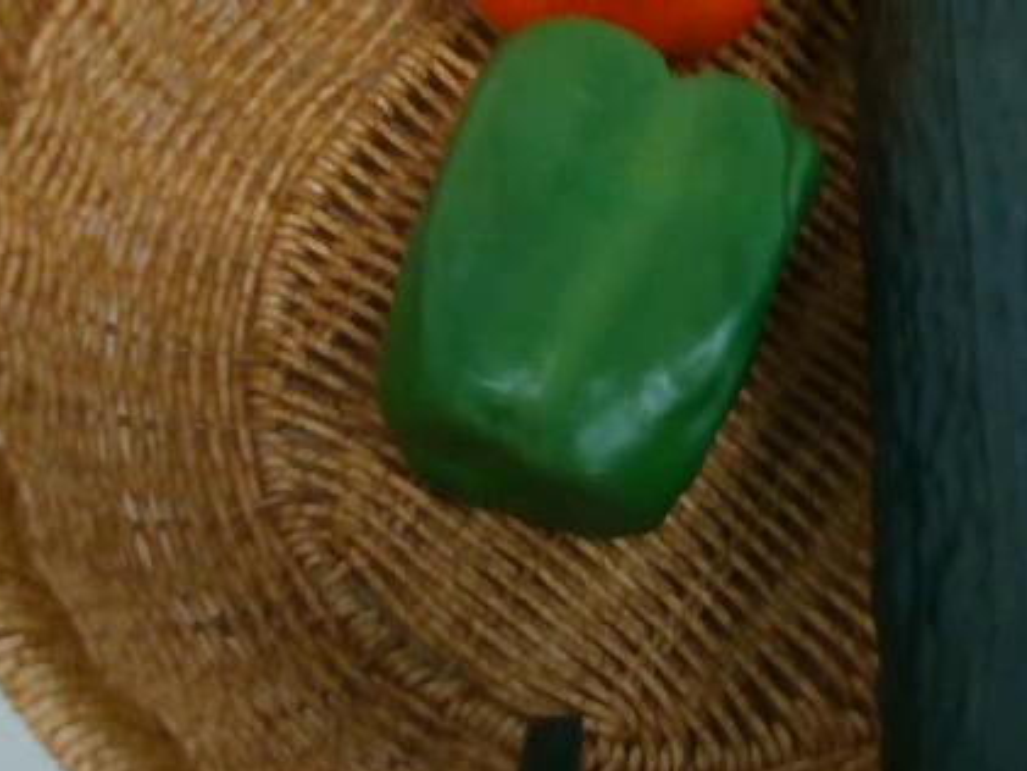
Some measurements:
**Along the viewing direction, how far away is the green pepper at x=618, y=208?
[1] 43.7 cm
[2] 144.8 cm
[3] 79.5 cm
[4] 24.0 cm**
4

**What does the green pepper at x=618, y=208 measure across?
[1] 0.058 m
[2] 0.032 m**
1

